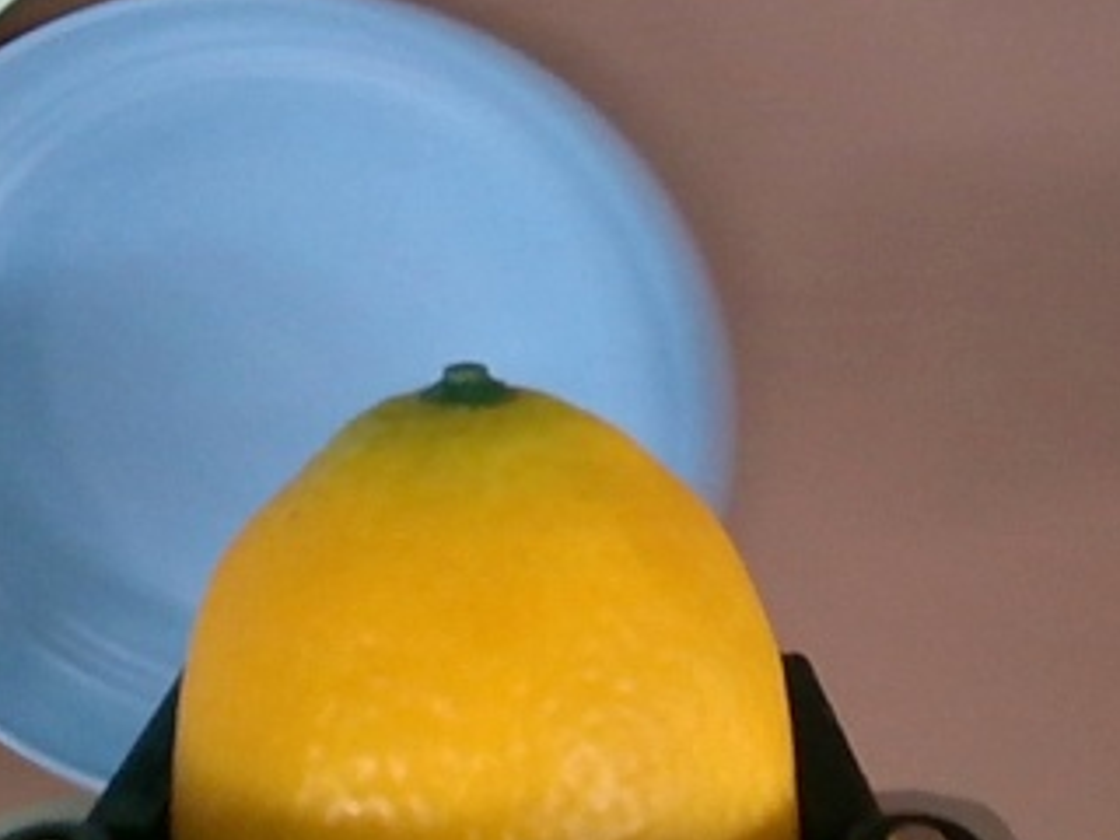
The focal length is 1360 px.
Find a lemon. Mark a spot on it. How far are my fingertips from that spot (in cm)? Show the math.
Where the fingertips would meet: at (500, 712), depth ≈ 16.4 cm
Lemon: at (484, 806), depth ≈ 10.7 cm
Ahead = object depth - fingertip depth = 10.7 - 16.4 = -5.7 cm
Right of the fingertips ≈ 0.2 cm
Down from the fingertips ≈ -1.3 cm
Distance = sqrt(ahead^2 + right^2 + down^2) = sqrt((-5.7)^2 + 0.2^2 + (-1.3)^2) = 5.8 cm
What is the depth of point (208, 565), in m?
0.318
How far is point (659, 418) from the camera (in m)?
0.306
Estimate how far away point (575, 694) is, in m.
0.112
